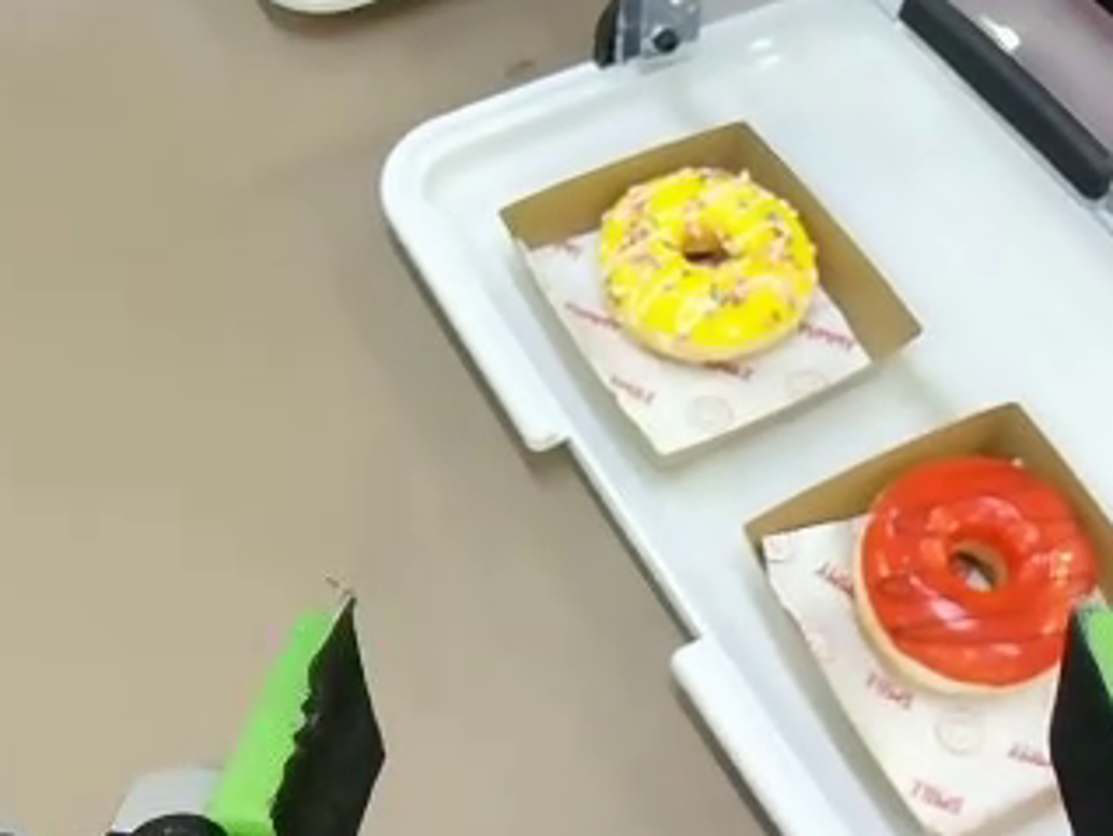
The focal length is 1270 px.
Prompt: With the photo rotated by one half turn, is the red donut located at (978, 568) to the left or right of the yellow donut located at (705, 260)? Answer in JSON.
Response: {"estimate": "left"}

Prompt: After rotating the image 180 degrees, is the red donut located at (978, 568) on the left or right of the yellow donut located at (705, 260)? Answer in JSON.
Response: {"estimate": "left"}

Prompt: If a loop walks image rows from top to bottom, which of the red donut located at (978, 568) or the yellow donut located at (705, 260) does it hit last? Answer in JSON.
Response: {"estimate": "the red donut"}

